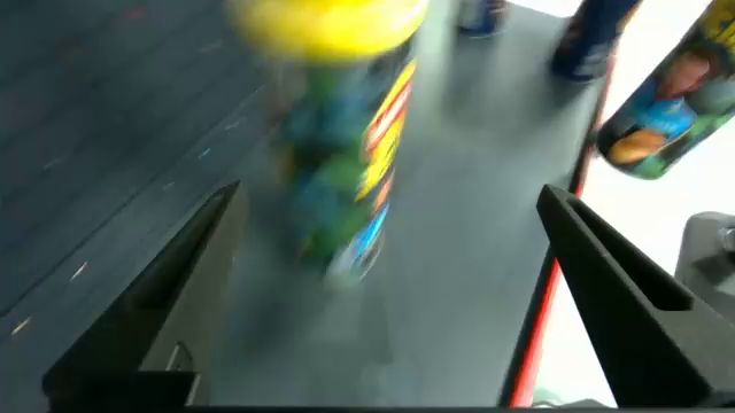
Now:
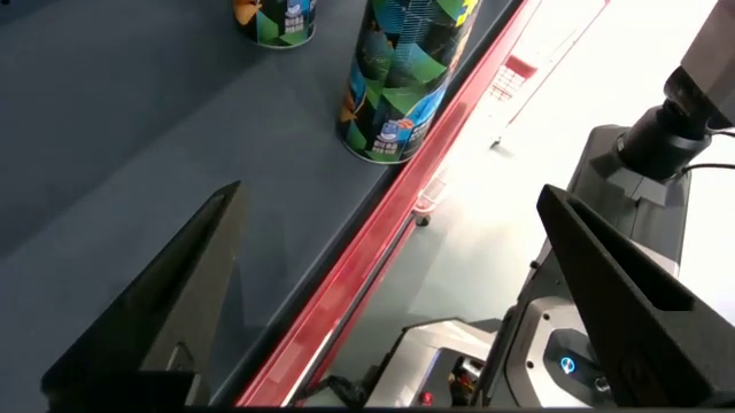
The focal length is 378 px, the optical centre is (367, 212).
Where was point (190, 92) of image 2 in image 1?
[281, 342]
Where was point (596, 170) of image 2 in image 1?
[701, 281]
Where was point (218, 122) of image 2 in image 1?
[314, 378]
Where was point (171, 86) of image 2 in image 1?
[262, 338]
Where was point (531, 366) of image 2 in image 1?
out of view
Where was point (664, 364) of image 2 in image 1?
on the gripper
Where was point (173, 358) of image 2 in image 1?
on the gripper
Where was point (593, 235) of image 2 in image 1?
on the gripper
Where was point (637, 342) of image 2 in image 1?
on the gripper
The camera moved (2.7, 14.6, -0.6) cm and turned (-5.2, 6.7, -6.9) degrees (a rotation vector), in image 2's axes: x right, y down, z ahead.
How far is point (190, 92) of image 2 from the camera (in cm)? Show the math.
In image 1: (281, 342)
Lens distortion: small
Without the rotation = (281, 342) rotated by (5.2, -6.7, 6.9) degrees = (223, 295)
Parallax in y = 295 - 92 = 203 px
Pixels from centre = 295 - 212 = 83 px
Depth = (focal length * move down - pixels from centre * move ahead) / parallax = (378 * 14.6 - 83 * (-0.6)) / 203 = (5518.8 - (-49.8)) / 203 = 5568.6 / 203 = 27.4 cm
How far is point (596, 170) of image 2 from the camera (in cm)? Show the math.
In image 1: (701, 281)
Lens distortion: small
Without the rotation = (701, 281) rotated by (5.2, -6.7, 6.9) degrees = (618, 275)
Parallax in y = 275 - 170 = 105 px
Pixels from centre = 275 - 212 = 63 px
Depth = (focal length * move down - pixels from centre * move ahead) / parallax = (378 * 14.6 - 63 * (-0.6)) / 105 = (5518.8 - (-37.8)) / 105 = 5556.6 / 105 = 52.9 cm
